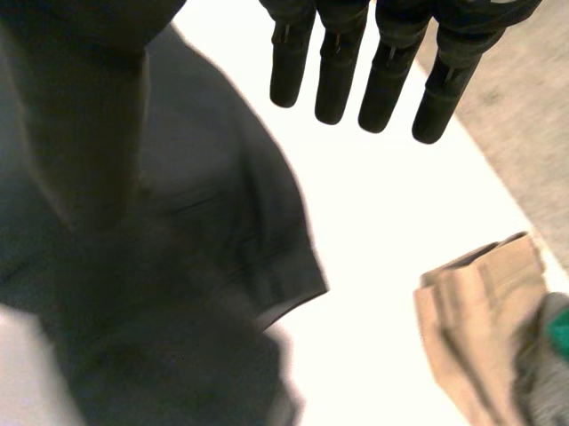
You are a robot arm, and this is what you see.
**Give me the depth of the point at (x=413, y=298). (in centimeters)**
38.7 centimeters

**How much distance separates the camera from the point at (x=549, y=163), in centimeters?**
60.6 centimeters

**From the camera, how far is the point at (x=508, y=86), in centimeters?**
61.7 centimeters

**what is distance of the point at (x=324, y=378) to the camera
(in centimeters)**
31.5 centimeters

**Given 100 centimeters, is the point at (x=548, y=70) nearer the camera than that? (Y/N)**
Y

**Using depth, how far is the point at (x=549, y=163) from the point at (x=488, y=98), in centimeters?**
15.8 centimeters

